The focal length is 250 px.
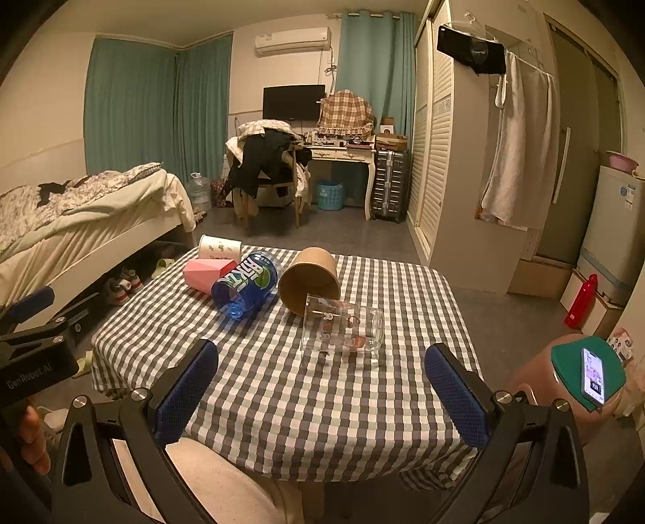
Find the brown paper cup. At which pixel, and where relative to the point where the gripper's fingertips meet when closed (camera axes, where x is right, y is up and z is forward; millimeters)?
[309,280], offset (-21, 21, 252)

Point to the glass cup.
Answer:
(342, 329)

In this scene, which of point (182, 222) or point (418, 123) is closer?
point (182, 222)

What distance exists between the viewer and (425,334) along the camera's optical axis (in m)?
0.34

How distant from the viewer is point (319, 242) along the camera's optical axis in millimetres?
1935

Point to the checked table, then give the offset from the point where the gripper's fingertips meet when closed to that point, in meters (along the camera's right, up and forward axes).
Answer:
[306,411], offset (-0.017, -0.110, 0.099)

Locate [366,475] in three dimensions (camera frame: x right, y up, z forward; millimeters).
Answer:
(48, -225, 201)

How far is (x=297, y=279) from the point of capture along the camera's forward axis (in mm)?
372

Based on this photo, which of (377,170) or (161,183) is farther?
(377,170)

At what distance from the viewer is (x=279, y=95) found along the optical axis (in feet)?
7.64

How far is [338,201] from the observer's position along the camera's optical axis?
2.63 meters

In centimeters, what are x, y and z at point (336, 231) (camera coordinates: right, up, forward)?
(11.8, 34.0, 213.9)

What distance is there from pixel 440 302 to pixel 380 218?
2.19 m

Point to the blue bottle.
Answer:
(247,284)

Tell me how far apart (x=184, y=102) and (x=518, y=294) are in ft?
14.57

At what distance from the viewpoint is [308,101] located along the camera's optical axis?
7.604 feet

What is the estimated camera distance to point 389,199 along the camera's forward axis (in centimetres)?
230.9

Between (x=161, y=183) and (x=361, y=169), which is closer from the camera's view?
(x=161, y=183)

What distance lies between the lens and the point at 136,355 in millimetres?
256

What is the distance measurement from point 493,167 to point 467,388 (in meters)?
1.38

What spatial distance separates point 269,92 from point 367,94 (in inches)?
44.45
